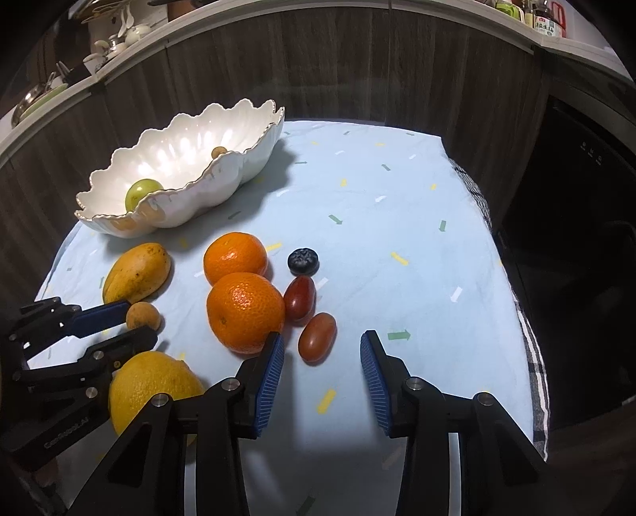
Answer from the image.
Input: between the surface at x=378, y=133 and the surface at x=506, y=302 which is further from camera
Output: The surface at x=378, y=133.
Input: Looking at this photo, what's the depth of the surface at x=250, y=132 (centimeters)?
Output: 29.6 centimetres, roughly.
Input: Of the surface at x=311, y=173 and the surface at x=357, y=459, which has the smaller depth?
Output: The surface at x=357, y=459, it seems.
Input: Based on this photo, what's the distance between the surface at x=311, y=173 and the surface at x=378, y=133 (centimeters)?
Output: I get 15.2 centimetres.
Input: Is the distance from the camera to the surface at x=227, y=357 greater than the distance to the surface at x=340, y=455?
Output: Yes.
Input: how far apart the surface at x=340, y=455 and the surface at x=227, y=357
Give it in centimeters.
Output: That's roughly 8.8 centimetres.
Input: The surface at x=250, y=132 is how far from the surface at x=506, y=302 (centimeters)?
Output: Roughly 35.9 centimetres in a straight line.
